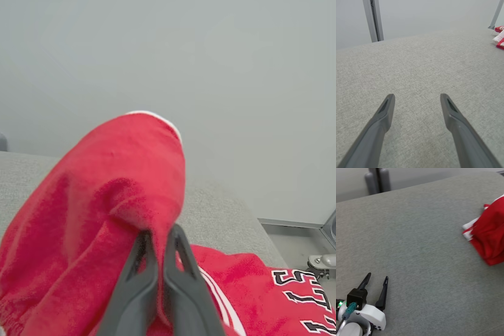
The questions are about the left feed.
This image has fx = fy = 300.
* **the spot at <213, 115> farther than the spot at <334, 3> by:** 10.4 cm
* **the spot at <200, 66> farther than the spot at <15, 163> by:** 19.1 cm
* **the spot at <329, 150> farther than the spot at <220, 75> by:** 11.7 cm
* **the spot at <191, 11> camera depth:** 48.9 cm
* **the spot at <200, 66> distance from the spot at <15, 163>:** 34.2 cm
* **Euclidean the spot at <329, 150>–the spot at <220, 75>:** 30.6 cm
